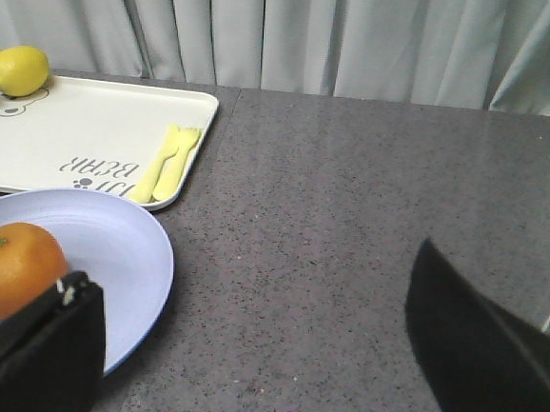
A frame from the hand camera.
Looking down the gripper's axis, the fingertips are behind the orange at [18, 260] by 19.9 cm.
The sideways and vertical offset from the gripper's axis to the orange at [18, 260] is 16.7 cm to the left and 10.9 cm down.
